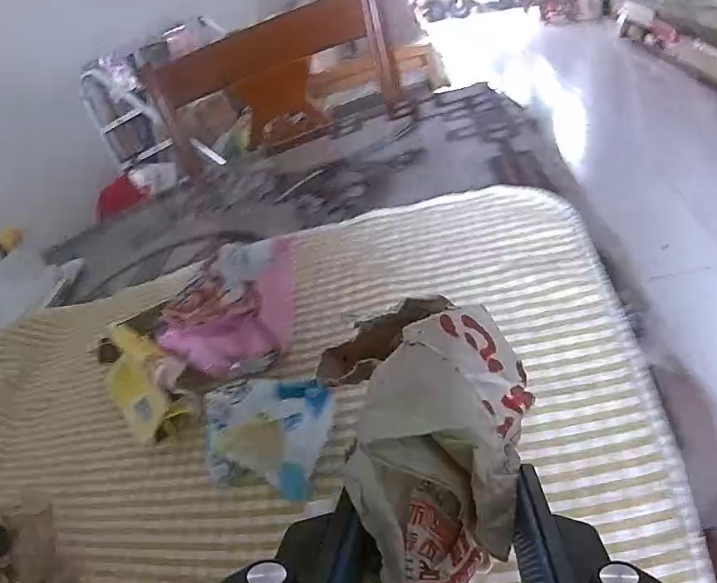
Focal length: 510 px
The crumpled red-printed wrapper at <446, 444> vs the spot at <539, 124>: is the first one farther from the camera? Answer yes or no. no
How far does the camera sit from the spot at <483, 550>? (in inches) Somewhere near 3.9 in.
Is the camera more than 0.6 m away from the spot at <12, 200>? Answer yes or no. yes
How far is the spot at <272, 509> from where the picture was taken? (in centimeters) It's 25.5 cm away.
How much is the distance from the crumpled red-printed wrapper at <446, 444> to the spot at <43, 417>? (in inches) Looks like 18.3 in.
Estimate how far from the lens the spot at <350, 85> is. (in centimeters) 204.1 cm.
